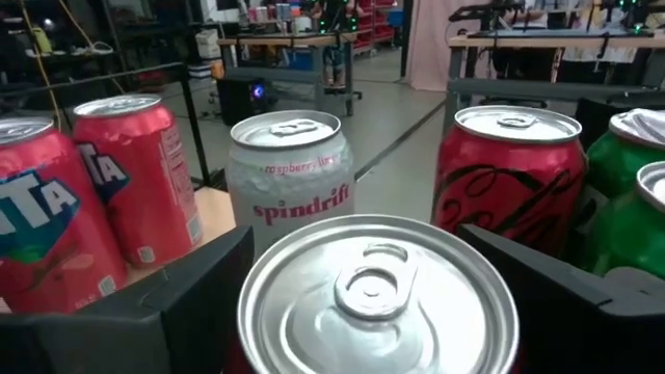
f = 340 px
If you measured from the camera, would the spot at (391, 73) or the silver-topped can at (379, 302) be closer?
the silver-topped can at (379, 302)
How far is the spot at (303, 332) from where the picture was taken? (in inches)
2.5 in
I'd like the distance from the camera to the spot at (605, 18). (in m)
2.294 m
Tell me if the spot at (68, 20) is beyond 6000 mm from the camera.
no
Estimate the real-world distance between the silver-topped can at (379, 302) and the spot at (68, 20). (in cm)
442.5 cm
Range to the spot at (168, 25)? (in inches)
167.7 in
